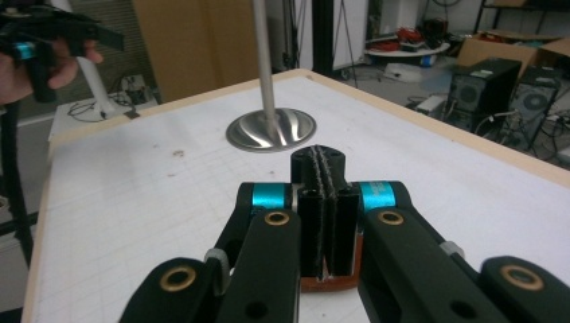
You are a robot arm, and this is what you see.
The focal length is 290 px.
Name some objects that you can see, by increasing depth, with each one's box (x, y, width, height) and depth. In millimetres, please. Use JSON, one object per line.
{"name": "silver metal stand", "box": [226, 0, 90, 152], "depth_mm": 462}
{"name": "black computer tower", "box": [500, 66, 62, 83], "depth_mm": 1317}
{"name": "black computer tower", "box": [445, 58, 77, 77], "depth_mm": 1391}
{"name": "brown cardboard panel", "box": [133, 0, 125, 102], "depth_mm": 1786}
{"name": "cardboard box", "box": [456, 31, 114, 44], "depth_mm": 2200}
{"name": "brown cardboard panel", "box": [456, 38, 82, 37], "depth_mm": 2206}
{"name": "brown cardboard panel", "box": [485, 30, 74, 12], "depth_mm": 2240}

